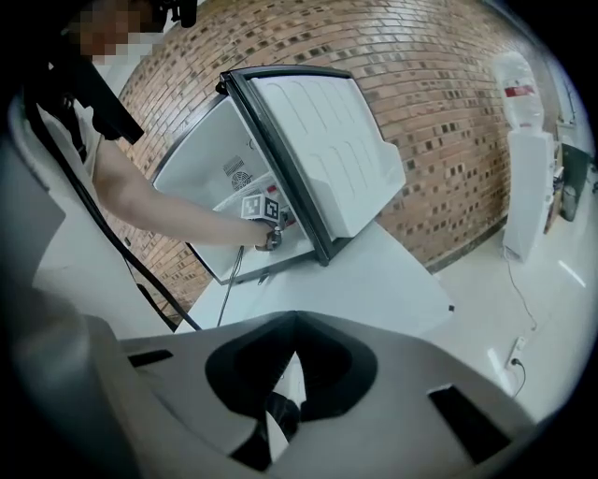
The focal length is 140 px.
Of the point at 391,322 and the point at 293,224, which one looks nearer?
the point at 391,322

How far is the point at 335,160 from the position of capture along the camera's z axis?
10.59 inches

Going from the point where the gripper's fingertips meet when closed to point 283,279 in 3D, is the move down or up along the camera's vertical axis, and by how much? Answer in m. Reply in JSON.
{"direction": "down", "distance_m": 0.058}

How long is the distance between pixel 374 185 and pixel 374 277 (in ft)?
0.750

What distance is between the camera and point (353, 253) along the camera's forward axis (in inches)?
12.95

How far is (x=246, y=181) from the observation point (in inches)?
18.94

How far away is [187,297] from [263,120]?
5.335ft

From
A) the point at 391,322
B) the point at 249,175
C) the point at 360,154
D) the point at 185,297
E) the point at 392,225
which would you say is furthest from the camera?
the point at 185,297

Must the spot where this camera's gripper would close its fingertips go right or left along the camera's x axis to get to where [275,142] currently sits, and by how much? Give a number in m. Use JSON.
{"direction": "left", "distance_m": 0.032}

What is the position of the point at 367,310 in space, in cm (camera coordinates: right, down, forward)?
(11.8, 12.0, 21.0)

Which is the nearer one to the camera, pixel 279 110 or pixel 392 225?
pixel 279 110

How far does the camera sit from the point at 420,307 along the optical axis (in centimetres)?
16.8

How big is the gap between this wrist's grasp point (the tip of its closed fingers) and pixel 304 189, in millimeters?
206

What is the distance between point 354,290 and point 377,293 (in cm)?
4.4

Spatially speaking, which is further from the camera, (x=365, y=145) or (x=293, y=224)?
(x=293, y=224)

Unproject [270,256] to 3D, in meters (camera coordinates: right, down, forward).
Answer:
(-0.085, 0.055, 0.431)

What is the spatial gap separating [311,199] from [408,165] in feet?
2.085

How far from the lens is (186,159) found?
32.8 centimetres

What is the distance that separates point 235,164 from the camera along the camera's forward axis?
0.460 metres

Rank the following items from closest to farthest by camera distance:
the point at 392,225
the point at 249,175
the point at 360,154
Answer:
the point at 360,154, the point at 249,175, the point at 392,225

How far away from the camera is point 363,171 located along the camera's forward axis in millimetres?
308

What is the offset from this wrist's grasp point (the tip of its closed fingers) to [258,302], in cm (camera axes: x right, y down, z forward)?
(-9.7, 11.6, 24.2)

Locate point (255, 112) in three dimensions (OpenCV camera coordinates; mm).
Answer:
(-73, -218, 190)

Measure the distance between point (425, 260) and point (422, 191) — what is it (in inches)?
19.64

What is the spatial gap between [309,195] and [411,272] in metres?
0.240

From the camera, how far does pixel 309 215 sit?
26.8cm

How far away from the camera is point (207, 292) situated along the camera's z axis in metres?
0.561
